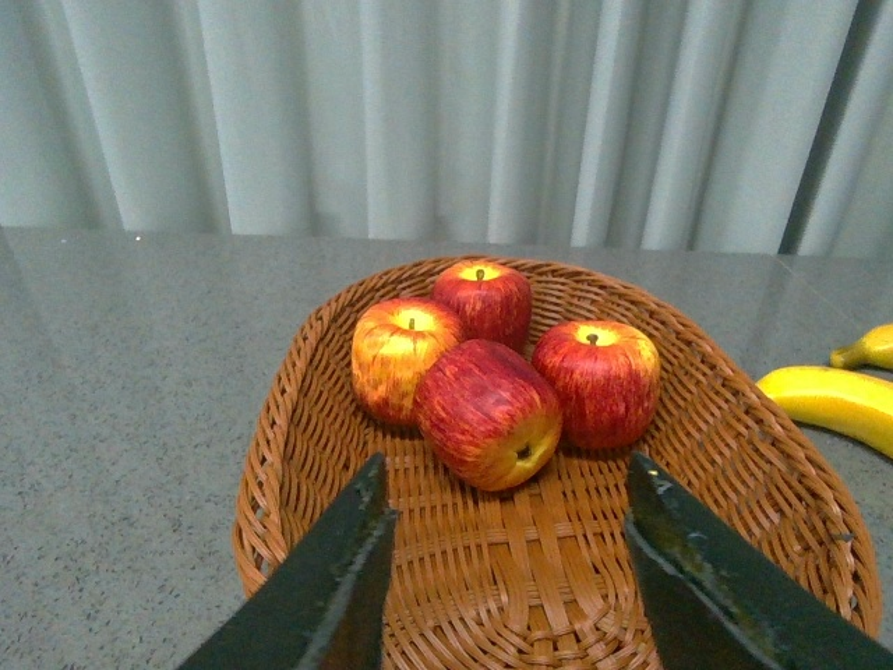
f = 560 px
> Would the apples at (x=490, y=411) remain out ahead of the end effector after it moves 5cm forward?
yes
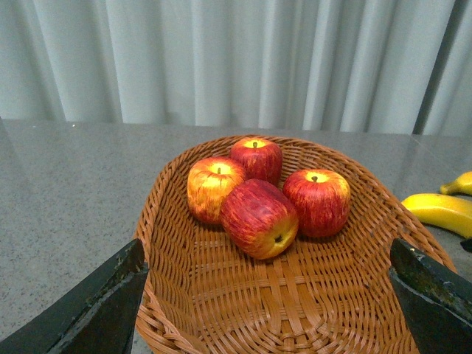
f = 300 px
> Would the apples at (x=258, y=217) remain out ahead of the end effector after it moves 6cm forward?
yes
